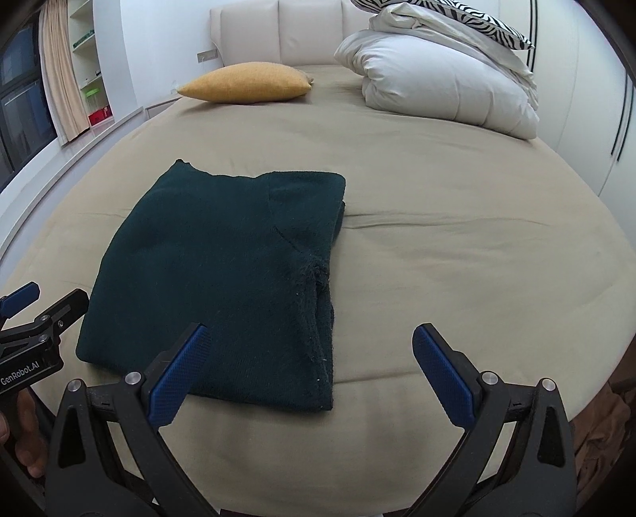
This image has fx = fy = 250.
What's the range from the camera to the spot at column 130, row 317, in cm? 14 centimeters or so.
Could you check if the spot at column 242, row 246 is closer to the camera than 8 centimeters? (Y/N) N
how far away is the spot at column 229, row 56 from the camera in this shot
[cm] 126 centimeters.
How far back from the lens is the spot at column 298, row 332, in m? Estimated at 0.14 meters.
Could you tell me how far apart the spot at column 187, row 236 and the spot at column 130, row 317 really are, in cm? Just about 9 centimeters.
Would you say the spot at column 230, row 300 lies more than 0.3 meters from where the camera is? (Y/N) N
